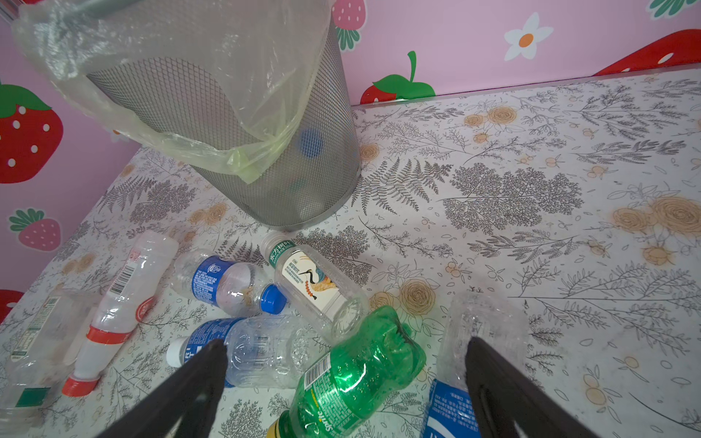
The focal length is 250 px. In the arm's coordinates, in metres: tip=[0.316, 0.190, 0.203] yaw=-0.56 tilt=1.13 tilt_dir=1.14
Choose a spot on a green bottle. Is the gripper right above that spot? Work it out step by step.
Green bottle: pixel (360, 375)
Where the gripper would land: (387, 382)
Error right in the image ≈ -0.021 m
Error up in the image ≈ 0.005 m
Image right, in the arm's axes = (cos(yaw), sin(yaw)) = (cos(-0.56), sin(-0.56)) = (0.847, -0.531)
Image up, in the arm's axes = (-sin(yaw), cos(yaw)) = (0.531, 0.847)
Move = error right * image right + error up * image up = -0.021 * (0.847, -0.531) + 0.005 * (0.531, 0.847) = (-0.015, 0.015) m
Target = tip + move = (0.316, 0.190) + (-0.015, 0.015) = (0.301, 0.205) m
Length of the move = sqrt((-0.015)^2 + 0.015^2) = 0.021 m
Lined up (within 0.02 m)? 0.021 >= 0.02, so no
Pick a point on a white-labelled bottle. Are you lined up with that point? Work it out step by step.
White-labelled bottle: pixel (310, 284)
Where the gripper would land: (387, 382)
Error right in the image ≈ -0.068 m
Error up in the image ≈ 0.081 m
Image right, in the arm's axes = (cos(yaw), sin(yaw)) = (cos(-0.56), sin(-0.56)) = (0.847, -0.531)
Image up, in the arm's axes = (-sin(yaw), cos(yaw)) = (0.531, 0.847)
Move = error right * image right + error up * image up = -0.068 * (0.847, -0.531) + 0.081 * (0.531, 0.847) = (-0.015, 0.105) m
Target = tip + move = (0.316, 0.190) + (-0.015, 0.105) = (0.301, 0.295) m
Length of the move = sqrt((-0.015)^2 + 0.105^2) = 0.106 m
Lined up (within 0.02 m)? 0.106 >= 0.02, so no
